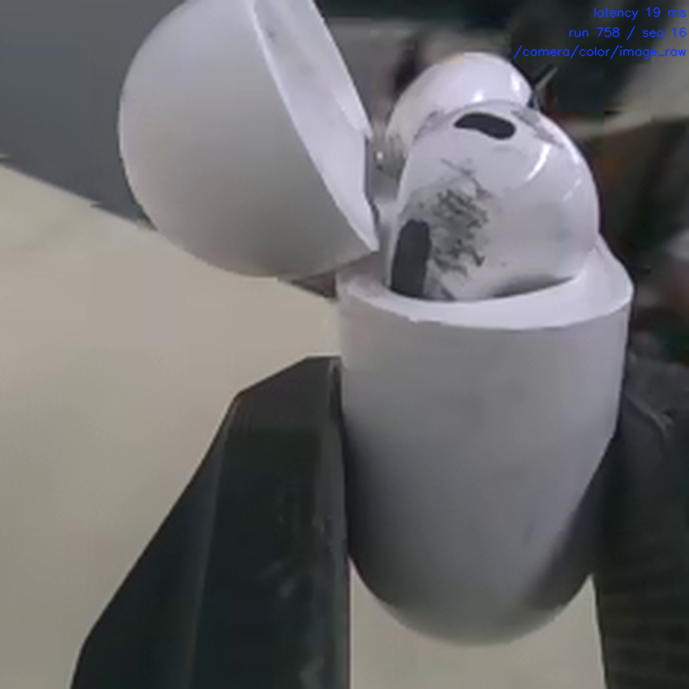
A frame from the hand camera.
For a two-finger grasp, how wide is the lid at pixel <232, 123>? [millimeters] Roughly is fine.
Approx. 18 mm
